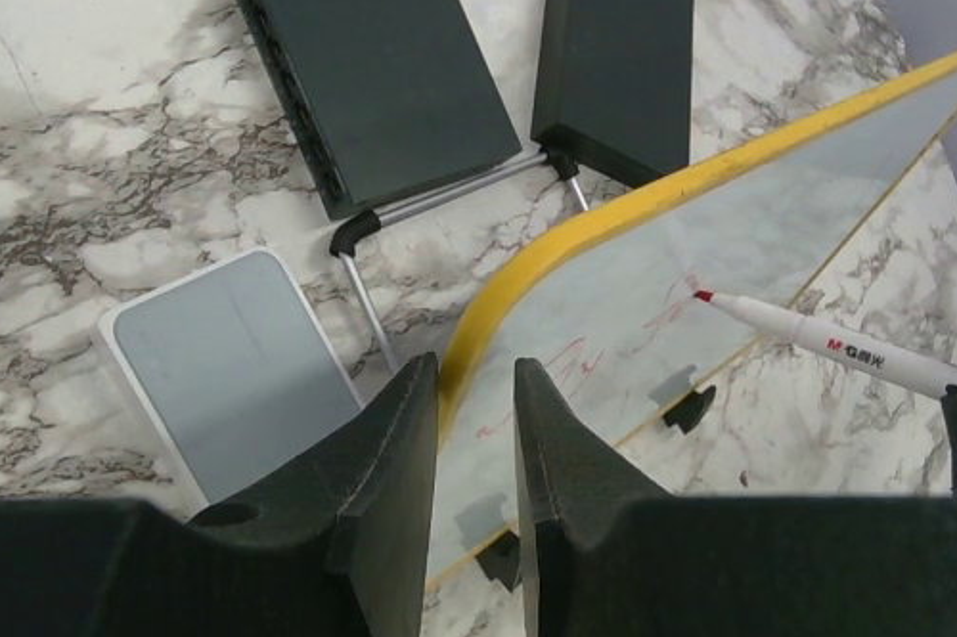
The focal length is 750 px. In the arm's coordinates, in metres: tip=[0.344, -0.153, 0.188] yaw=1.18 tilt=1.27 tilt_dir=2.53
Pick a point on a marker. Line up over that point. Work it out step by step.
Marker: at (889, 362)
Going straight down, the gripper lands at: (476, 375)
Error right in the image ≈ 0.113 m
Error up in the image ≈ 0.013 m
Image right, in the arm's axes = (cos(yaw), sin(yaw)) = (cos(1.18), sin(1.18)) = (0.381, 0.925)
Image up, in the arm's axes = (-sin(yaw), cos(yaw)) = (-0.925, 0.381)
Move = error right × image right + error up × image up = 0.113 × (0.381, 0.925) + 0.013 × (-0.925, 0.381) = (0.031, 0.109) m
Target = tip + move = (0.344, -0.153) + (0.031, 0.109) = (0.375, -0.044) m
Distance to move = √(0.031² + 0.109²) = 0.113 m
Lined up before moving (within 0.02 m)? 0.113 ≥ 0.02, so no
